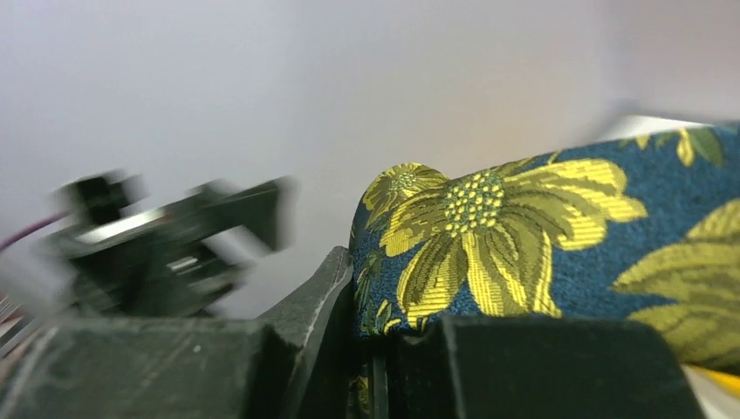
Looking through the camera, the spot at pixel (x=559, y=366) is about 3.1 cm away.
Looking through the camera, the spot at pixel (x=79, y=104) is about 49.9 cm away.
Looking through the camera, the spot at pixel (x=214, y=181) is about 59.5 cm away.
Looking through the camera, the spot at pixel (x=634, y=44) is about 70.6 cm away.
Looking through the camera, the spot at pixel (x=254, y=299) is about 68.9 cm away.
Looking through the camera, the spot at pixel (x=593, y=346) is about 3.2 cm away.
